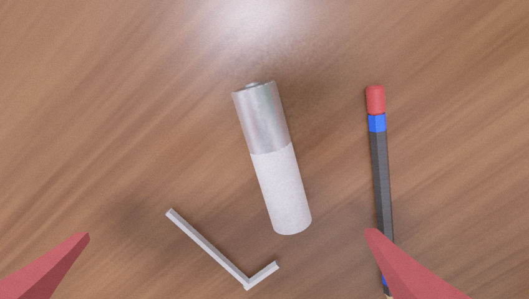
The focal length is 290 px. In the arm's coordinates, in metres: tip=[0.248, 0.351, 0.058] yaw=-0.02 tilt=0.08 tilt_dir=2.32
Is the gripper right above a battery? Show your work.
Battery: pixel (272, 156)
Where the gripper would land: (239, 190)
Error right in the image: about 0.016 m
Error up in the image: about 0.024 m
Image right, in the arm's axes = (cos(yaw), sin(yaw)) = (cos(-0.02), sin(-0.02)) = (1.000, -0.020)
Image up, in the arm's axes = (-sin(yaw), cos(yaw)) = (0.020, 1.000)
Move = error right * image right + error up * image up = 0.016 * (1.000, -0.020) + 0.024 * (0.020, 1.000) = (0.016, 0.024) m
Goal = tip + move = (0.248, 0.351) + (0.016, 0.024) = (0.264, 0.375) m
Length of the move = sqrt(0.016^2 + 0.024^2) = 0.029 m
Lined up (within 0.02 m)? 0.029 >= 0.02, so no
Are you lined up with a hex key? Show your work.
Hex key: pixel (219, 255)
Where the gripper would land: (239, 190)
Error right in the image: about -0.010 m
Error up in the image: about -0.035 m
Image right, in the arm's axes = (cos(yaw), sin(yaw)) = (cos(-0.02), sin(-0.02)) = (1.000, -0.020)
Image up, in the arm's axes = (-sin(yaw), cos(yaw)) = (0.020, 1.000)
Move = error right * image right + error up * image up = -0.010 * (1.000, -0.020) + (-0.035) * (0.020, 1.000) = (-0.011, -0.035) m
Goal = tip + move = (0.248, 0.351) + (-0.011, -0.035) = (0.237, 0.316) m
Length of the move = sqrt((-0.011)^2 + (-0.035)^2) = 0.037 m
Lined up (within 0.02 m)? 0.037 >= 0.02, so no
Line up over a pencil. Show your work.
Pencil: pixel (380, 164)
Where the gripper would land: (239, 190)
Error right in the image: about 0.064 m
Error up in the image: about 0.017 m
Image right, in the arm's axes = (cos(yaw), sin(yaw)) = (cos(-0.02), sin(-0.02)) = (1.000, -0.020)
Image up, in the arm's axes = (-sin(yaw), cos(yaw)) = (0.020, 1.000)
Move = error right * image right + error up * image up = 0.064 * (1.000, -0.020) + 0.017 * (0.020, 1.000) = (0.064, 0.016) m
Goal = tip + move = (0.248, 0.351) + (0.064, 0.016) = (0.312, 0.367) m
Length of the move = sqrt(0.064^2 + 0.016^2) = 0.066 m
Already lined up (within 0.02 m)? 0.066 >= 0.02, so no
